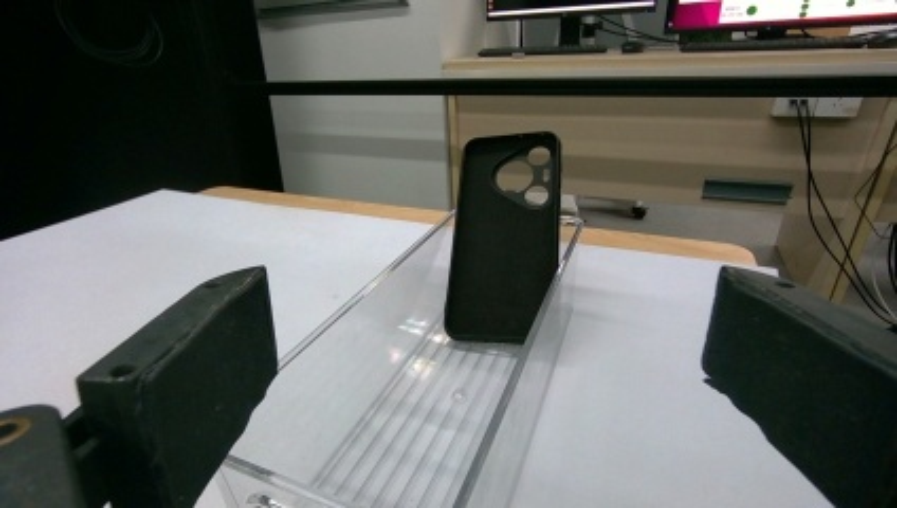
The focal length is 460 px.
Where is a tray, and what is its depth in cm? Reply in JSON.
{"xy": [424, 390], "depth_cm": 28.1}
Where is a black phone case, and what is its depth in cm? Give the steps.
Pixel: (502, 240)
Edges: (456, 230), (559, 242)
Size in pixels = sqrt((559 - 456)**2 + (242 - 230)**2) = 104 px
Real size ~ 7.7 cm
Depth = focal length * real size / size in pixels = 460 * 7.7 / 104 = 34.1 cm
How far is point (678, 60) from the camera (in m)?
1.235
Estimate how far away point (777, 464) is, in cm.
22.3
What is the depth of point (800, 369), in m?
0.072
